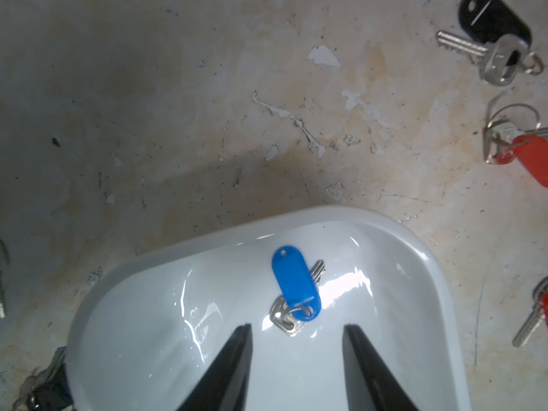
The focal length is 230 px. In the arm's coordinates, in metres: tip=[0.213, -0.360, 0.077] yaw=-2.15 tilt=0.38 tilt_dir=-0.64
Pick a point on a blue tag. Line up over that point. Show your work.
Blue tag: pixel (297, 284)
Going straight down, the gripper lands at: (303, 278)
Gap right in the picture ≈ -0.004 m
Gap up in the picture ≈ -0.004 m
Picture right, in the arm's axes = (cos(yaw), sin(yaw)) = (cos(-2.15), sin(-2.15)) = (-0.547, -0.837)
Picture up, in the arm's axes = (-sin(yaw), cos(yaw)) = (0.837, -0.547)
Move = gap right × picture right + gap up × picture up = -0.004 × (-0.547, -0.837) + (-0.004) × (0.837, -0.547) = (-0.001, 0.006) m
New position = tip + move = (0.213, -0.360) + (-0.001, 0.006) = (0.212, -0.354) m
Distance to move = √((-0.001)² + 0.006²) = 0.006 m
Lined up before the move (within 0.02 m)? 0.006 < 0.02, so yes
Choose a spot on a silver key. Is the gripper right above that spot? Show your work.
Silver key: pixel (281, 317)
Going straight down, the gripper lands at: (303, 278)
Gap right in the picture ≈ -0.016 m
Gap up in the picture ≈ -0.028 m
Picture right, in the arm's axes = (cos(yaw), sin(yaw)) = (cos(-2.15), sin(-2.15)) = (-0.547, -0.837)
Picture up, in the arm's axes = (-sin(yaw), cos(yaw)) = (0.837, -0.547)
Move = gap right × picture right + gap up × picture up = -0.016 × (-0.547, -0.837) + (-0.028) × (0.837, -0.547) = (-0.015, 0.029) m
New position = tip + move = (0.213, -0.360) + (-0.015, 0.029) = (0.198, -0.331) m
Distance to move = √((-0.015)² + 0.029²) = 0.033 m
Lined up (within 0.02 m)? 0.033 ≥ 0.02, so no
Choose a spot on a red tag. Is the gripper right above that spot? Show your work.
Red tag: pixel (539, 154)
Going straight down, the gripper lands at: (303, 278)
Gap right in the picture ≈ 0.154 m
Gap up in the picture ≈ 0.075 m
Picture right, in the arm's axes = (cos(yaw), sin(yaw)) = (cos(-2.15), sin(-2.15)) = (-0.547, -0.837)
Picture up, in the arm's axes = (-sin(yaw), cos(yaw)) = (0.837, -0.547)
Move = gap right × picture right + gap up × picture up = 0.154 × (-0.547, -0.837) + 0.075 × (0.837, -0.547) = (-0.021, -0.170) m
New position = tip + move = (0.213, -0.360) + (-0.021, -0.170) = (0.192, -0.530) m
Distance to move = √((-0.021)² + (-0.170)²) = 0.171 m
Lined up (within 0.02 m)? 0.171 ≥ 0.02, so no
